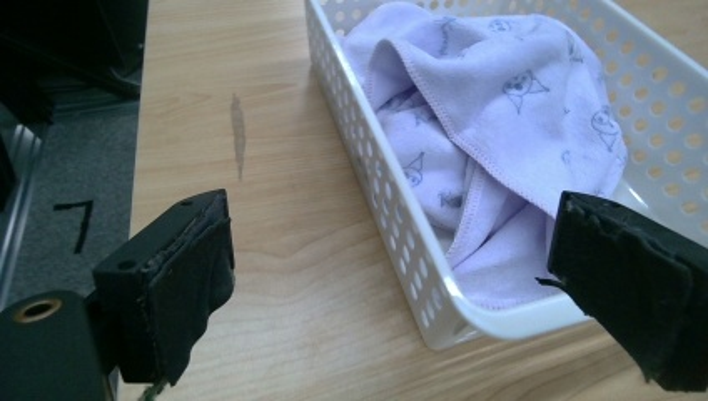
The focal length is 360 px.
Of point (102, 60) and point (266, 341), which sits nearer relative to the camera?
point (266, 341)

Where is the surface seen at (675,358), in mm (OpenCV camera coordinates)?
(56, 28, 63)

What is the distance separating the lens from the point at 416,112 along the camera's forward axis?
0.719 feet

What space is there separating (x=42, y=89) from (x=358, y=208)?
1505 millimetres

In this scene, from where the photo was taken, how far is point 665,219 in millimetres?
245

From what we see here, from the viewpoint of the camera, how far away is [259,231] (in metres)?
0.234

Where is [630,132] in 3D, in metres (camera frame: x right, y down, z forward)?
(0.199, -0.049, 0.259)

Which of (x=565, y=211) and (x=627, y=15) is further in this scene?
(x=627, y=15)

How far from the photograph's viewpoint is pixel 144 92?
0.304 m

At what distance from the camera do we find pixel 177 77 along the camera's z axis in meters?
0.317

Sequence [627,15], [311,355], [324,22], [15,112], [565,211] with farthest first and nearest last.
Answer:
1. [15,112]
2. [627,15]
3. [324,22]
4. [311,355]
5. [565,211]

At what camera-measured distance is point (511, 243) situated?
0.209 metres

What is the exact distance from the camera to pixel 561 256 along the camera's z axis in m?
0.088

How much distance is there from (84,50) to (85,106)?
0.627ft

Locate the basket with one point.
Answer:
(393, 226)

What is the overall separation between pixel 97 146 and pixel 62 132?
0.487ft

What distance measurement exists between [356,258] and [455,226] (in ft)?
0.209

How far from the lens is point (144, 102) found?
29.7 centimetres
